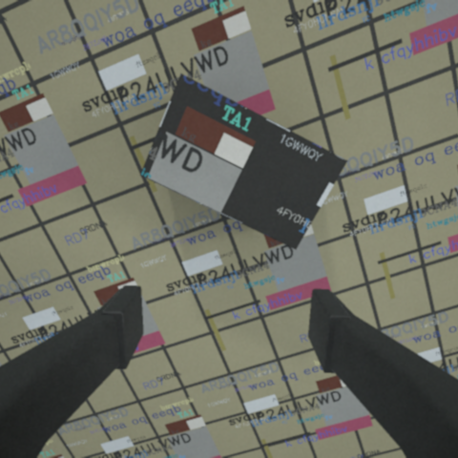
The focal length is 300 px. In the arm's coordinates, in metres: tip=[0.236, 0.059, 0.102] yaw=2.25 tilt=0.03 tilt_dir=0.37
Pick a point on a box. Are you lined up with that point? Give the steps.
Box: at (240, 163)
Going straight down, the gripper lands at: (229, 236)
Gap right in the image ≈ 0.007 m
Gap up in the image ≈ 0.069 m
Image right, in the arm's axes = (cos(yaw), sin(yaw)) = (cos(2.25), sin(2.25)) = (-0.628, 0.778)
Image up, in the arm's axes = (-sin(yaw), cos(yaw)) = (-0.778, -0.628)
Move = gap right × image right + gap up × image up = 0.007 × (-0.628, 0.778) + 0.069 × (-0.778, -0.628) = (-0.058, -0.038) m
New position = tip + move = (0.236, 0.059) + (-0.058, -0.038) = (0.178, 0.021) m
Distance to move = √((-0.058)² + (-0.038)²) = 0.069 m
Lined up (within 0.02 m)? 0.069 ≥ 0.02, so no
